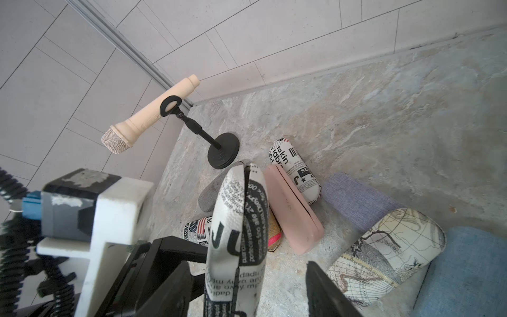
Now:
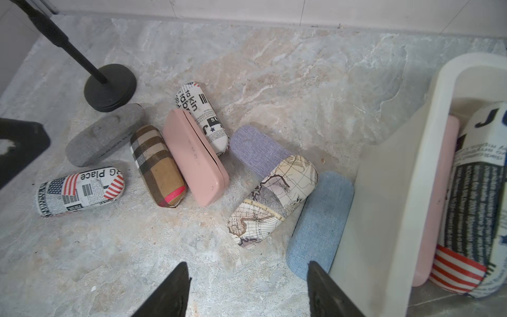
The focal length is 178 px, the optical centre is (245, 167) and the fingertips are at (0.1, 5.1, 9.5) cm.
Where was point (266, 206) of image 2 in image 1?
[371, 265]
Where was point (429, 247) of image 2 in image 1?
out of view
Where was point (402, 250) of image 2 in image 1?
out of view
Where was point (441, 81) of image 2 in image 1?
out of view
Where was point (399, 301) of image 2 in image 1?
out of view
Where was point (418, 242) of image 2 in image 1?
out of view
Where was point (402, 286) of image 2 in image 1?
out of view
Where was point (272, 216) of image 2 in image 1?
[381, 279]
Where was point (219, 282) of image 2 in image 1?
out of view
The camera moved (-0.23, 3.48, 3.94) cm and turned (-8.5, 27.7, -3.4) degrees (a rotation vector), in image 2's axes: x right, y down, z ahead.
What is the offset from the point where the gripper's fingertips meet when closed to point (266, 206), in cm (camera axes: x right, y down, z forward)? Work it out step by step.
Same point in image 1: (371, 265)
Lens distortion: small, but non-square pixels can throw off triangulation
Estimated depth ≈ 26.7 cm
Right of the camera ≈ 3.2 cm
Down from the camera ≈ 5.4 cm
From the fingertips = (right, down, depth) - fingertips = (3.2, 5.4, 26.7) - (0.1, 5.1, 9.5) = (3.1, 0.3, 17.2) cm
Between the fingers? no
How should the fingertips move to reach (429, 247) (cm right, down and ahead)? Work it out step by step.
Same point in image 1: out of view, so can't triangulate
Estimated depth ≈ 14.7 cm
Right of the camera ≈ 15.3 cm
Down from the camera ≈ 6.1 cm
From the fingertips = (right, down, depth) - fingertips = (15.3, 6.1, 14.7) - (0.1, 5.1, 9.5) = (15.2, 1.0, 5.2) cm
Between the fingers? no
